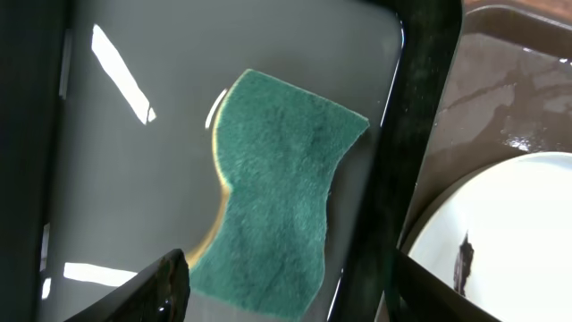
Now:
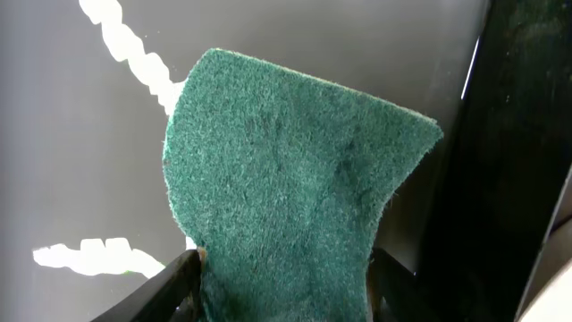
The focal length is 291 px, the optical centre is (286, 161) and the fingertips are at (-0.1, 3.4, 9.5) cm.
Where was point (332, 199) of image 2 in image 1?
[309, 158]
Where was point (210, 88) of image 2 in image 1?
[248, 91]
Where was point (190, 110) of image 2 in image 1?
[236, 101]
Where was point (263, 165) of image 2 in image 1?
[272, 135]
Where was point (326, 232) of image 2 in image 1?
[305, 178]
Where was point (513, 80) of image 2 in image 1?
[409, 99]
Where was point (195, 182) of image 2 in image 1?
[234, 142]
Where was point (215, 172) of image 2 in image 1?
[247, 136]
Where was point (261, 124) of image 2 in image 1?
[273, 112]
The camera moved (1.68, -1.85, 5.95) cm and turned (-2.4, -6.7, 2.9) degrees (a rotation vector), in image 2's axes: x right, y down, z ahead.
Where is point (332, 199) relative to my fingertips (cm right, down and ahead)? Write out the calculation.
In image 1: (309, 158)
Lens distortion: small
Without the rotation = (309, 158) rotated by (2.4, 6.7, -2.9) degrees = (343, 144)
Parallax in y = 144 - 199 = -55 px
Pixels from centre = 144 - 161 = -17 px
Depth = (focal length × move down - pixels from centre × move ahead) / parallax = (291 × (-1.85) - (-17) × 5.95) / (-55) = (-538.35 - (-101.15)) / (-55) = -437.2 / (-55) = 7.9 cm
Right of the camera = (x - centre x) × depth / focal length = (332 - 286) × 7.9 / 291 = 1.2 cm
Down from the camera = (y - centre y) × depth / focal length = (199 - 161) × 7.9 / 291 = 1.0 cm
Offset = (right, down, depth) - fingertips = (1.2, 1.0, 7.9) - (-0.1, 3.4, 9.5) = (1.3, -2.4, -1.6) cm
Between the fingers? no
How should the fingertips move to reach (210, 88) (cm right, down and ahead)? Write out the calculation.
In image 1: (248, 91)
Lens distortion: small
Without the rotation = (248, 91) rotated by (2.4, 6.7, -2.9) degrees = (278, 80)
Parallax in x = 278 - 210 = 68 px
Pixels from centre = 278 - 286 = -8 px
Depth = (focal length × move right - pixels from centre × move ahead) / parallax = (291 × 1.68 - (-8) × 5.95) / 68 = (488.88 - (-47.6)) / 68 = 536.48 / 68 = 7.9 cm
Right of the camera = (x - centre x) × depth / focal length = (210 - 286) × 7.9 / 291 = -2.1 cm
Down from the camera = (y - centre y) × depth / focal length = (88 - 161) × 7.9 / 291 = -2.0 cm
Offset = (right, down, depth) - fingertips = (-2.1, -2.0, 7.9) - (-0.1, 3.4, 9.5) = (-2.0, -5.4, -1.6) cm
Between the fingers? no
